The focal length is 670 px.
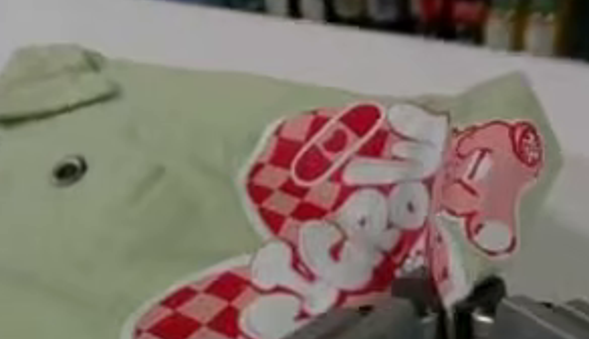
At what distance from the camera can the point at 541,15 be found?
3.490 ft

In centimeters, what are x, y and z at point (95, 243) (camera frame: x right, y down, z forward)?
(-7.8, 2.9, 29.3)

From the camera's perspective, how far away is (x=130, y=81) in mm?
394

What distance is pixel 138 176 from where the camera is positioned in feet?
1.049

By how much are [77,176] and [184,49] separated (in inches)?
5.15

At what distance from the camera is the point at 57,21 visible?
1.592 feet

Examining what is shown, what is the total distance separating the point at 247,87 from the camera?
0.367 metres

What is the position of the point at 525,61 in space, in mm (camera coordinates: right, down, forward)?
(135, -63, 372)

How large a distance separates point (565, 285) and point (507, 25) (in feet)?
3.109

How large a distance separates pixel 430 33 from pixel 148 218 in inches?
38.42

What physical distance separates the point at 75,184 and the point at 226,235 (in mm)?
81

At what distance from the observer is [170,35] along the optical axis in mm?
449

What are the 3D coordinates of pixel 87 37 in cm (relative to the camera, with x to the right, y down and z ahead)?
(-12.9, -8.5, 45.9)

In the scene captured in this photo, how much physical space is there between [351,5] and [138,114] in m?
0.927

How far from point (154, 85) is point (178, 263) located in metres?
0.131

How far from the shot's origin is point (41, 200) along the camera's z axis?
0.322 m

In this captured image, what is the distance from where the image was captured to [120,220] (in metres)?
0.298

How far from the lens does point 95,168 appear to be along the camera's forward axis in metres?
0.333
